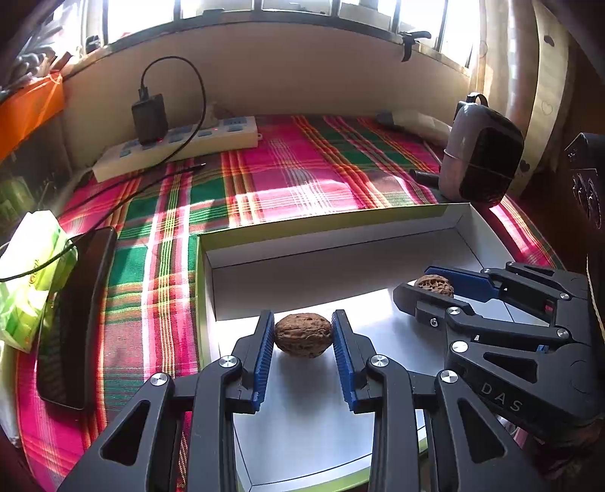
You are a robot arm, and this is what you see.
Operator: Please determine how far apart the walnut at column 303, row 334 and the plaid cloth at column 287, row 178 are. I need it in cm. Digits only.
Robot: 17.8
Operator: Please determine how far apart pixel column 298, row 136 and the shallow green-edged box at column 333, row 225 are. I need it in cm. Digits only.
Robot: 22.9
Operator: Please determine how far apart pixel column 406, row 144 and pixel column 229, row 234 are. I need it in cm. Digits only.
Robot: 36.5
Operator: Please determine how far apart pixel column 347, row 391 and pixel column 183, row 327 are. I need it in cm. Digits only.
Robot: 10.7
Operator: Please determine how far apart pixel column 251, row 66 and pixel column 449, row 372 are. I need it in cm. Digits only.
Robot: 45.5
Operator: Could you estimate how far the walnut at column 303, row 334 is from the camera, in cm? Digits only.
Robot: 10.1
